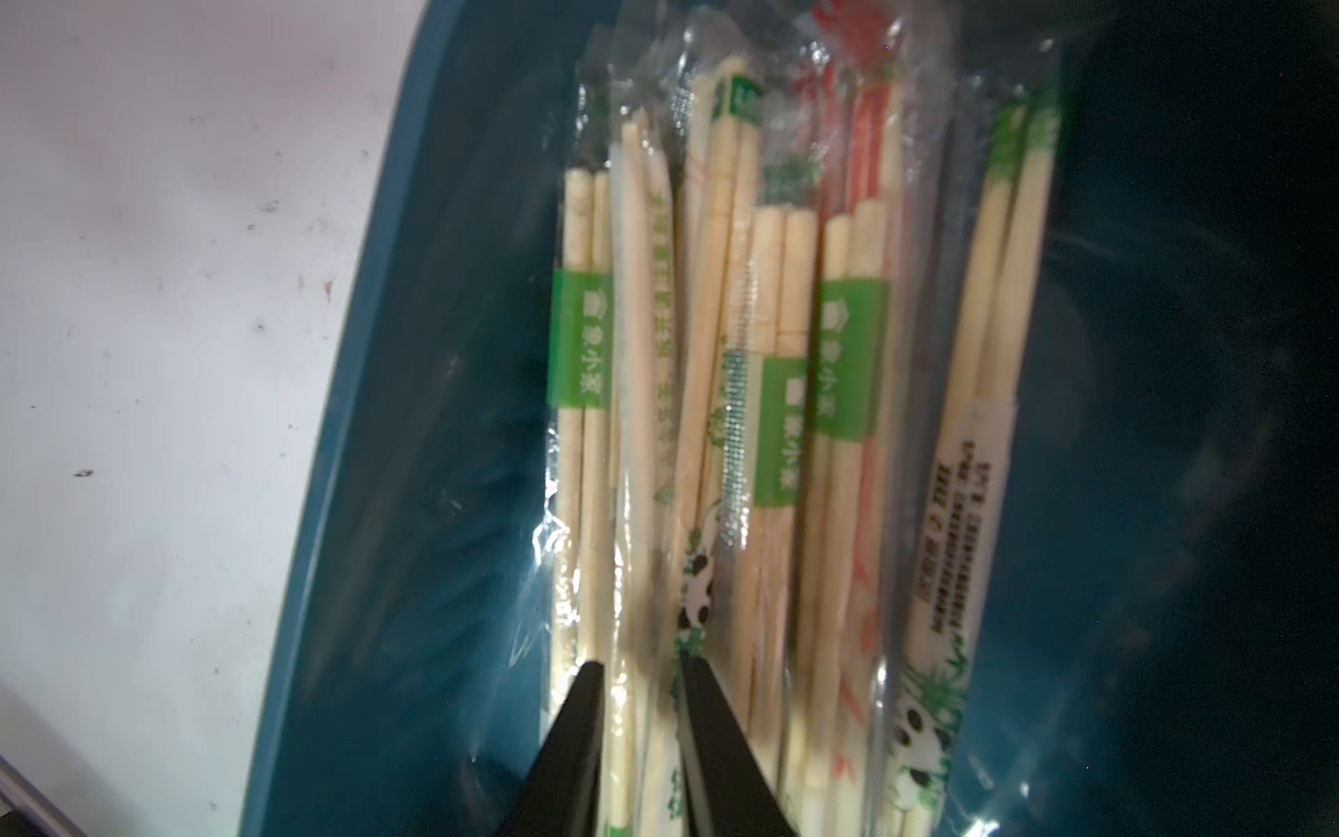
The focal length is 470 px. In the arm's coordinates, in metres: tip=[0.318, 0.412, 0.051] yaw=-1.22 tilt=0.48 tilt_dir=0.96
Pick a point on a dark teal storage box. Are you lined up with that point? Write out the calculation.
Dark teal storage box: at (1151, 719)
Going straight down, the gripper lands at: (667, 653)
Error right in the image: about 0.099 m
Error up in the image: about -0.008 m
Image right, in the arm's axes = (cos(yaw), sin(yaw)) = (cos(-1.22), sin(-1.22)) = (0.344, -0.939)
Image up, in the arm's axes = (-sin(yaw), cos(yaw)) = (0.939, 0.344)
Move = error right * image right + error up * image up = 0.099 * (0.344, -0.939) + (-0.008) * (0.939, 0.344) = (0.027, -0.096) m
Target = tip + move = (0.318, 0.412) + (0.027, -0.096) = (0.345, 0.316) m
Length of the move = sqrt(0.027^2 + (-0.096)^2) = 0.100 m
Lined up (within 0.02 m)? 0.100 >= 0.02, so no
